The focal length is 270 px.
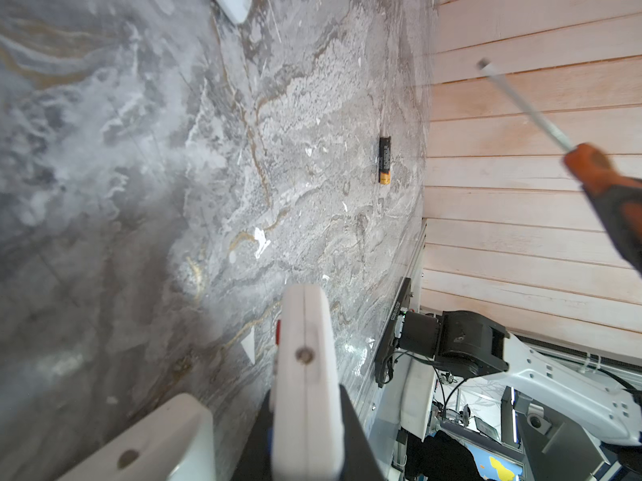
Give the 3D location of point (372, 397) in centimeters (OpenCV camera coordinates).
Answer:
(7.5, 21.9, 40.3)

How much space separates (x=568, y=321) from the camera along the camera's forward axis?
0.68 meters

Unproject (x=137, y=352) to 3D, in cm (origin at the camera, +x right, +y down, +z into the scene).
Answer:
(-5.8, 3.3, 8.1)

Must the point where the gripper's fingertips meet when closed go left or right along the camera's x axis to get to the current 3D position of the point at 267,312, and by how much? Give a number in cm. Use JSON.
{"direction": "left", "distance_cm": 2.2}

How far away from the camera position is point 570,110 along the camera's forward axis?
51.3 centimetres

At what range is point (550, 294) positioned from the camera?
668mm

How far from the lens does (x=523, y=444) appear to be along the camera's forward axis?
0.82 meters

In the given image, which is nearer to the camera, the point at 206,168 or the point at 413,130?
the point at 206,168

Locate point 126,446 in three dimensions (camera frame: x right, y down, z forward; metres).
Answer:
(-0.057, 0.057, 0.074)

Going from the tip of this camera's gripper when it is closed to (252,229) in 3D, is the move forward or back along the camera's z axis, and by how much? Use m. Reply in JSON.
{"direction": "forward", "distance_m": 0.029}

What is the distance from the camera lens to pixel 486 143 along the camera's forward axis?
0.58 m

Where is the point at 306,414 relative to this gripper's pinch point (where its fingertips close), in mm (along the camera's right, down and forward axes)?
(4, -18, -34)

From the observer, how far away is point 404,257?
496mm

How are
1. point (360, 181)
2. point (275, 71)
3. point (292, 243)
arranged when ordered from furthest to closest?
point (360, 181)
point (292, 243)
point (275, 71)

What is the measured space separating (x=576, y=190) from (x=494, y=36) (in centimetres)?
31.6

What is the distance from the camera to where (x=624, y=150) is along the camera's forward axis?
1.672 ft

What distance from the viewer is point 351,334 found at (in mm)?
277

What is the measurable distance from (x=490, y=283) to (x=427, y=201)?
257 mm

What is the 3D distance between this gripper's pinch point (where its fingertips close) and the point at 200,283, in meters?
0.06

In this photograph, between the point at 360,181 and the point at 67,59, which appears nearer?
the point at 67,59

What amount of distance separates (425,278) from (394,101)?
23.03 inches

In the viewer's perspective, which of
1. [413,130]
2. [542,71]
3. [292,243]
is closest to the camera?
[292,243]

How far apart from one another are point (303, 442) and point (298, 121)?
13.3cm

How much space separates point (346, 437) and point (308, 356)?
0.02 meters

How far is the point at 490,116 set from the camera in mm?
563

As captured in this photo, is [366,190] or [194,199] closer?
[194,199]

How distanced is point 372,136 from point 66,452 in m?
0.26
